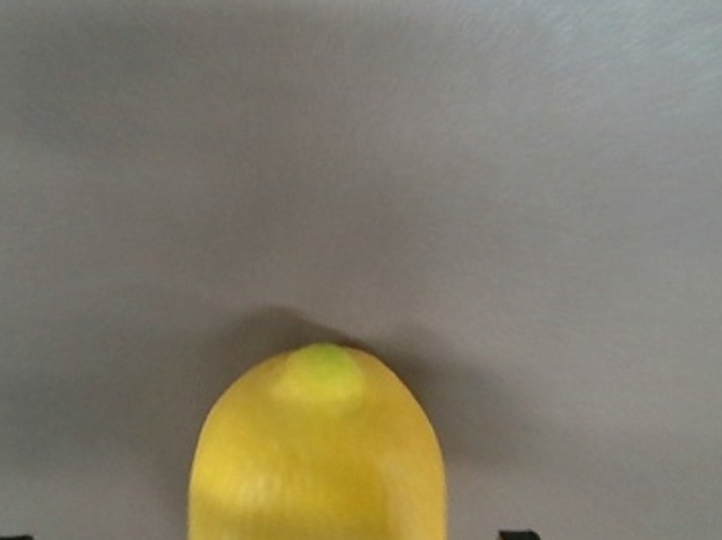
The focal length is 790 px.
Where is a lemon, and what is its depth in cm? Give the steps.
Position in the image: (316, 492)
Opposite edges: (189, 527), (445, 527)
Size in pixels = 445 − 189 = 256 px
Real size ≈ 5.8 cm
Distance from the camera = focal length × real size / size in pixels = 790 × 5.8 / 256 = 17.9 cm
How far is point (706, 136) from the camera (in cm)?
18.4
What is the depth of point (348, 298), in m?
0.20
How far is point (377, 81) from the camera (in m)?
0.19
